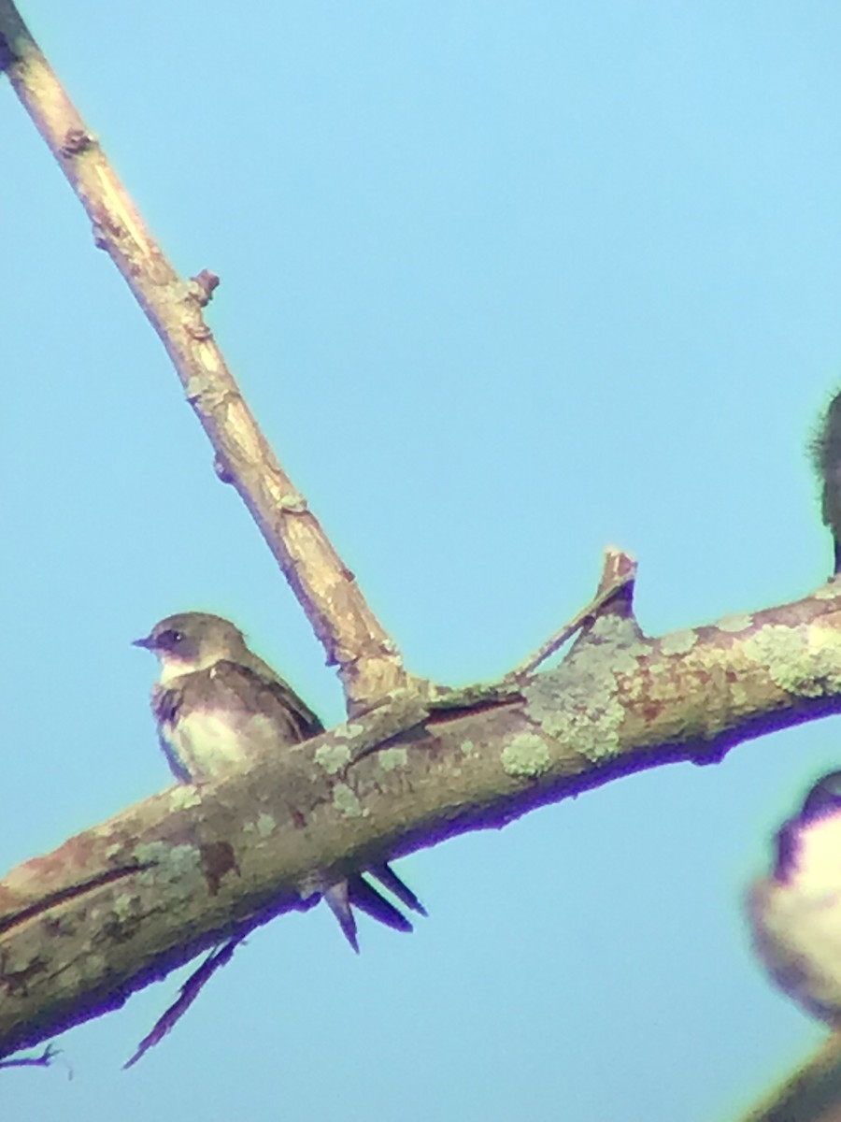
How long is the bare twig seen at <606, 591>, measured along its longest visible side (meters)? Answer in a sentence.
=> It measures roughly 0.055 meters.
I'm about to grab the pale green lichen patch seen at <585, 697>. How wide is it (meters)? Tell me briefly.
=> Best guess: 0.040 meters.
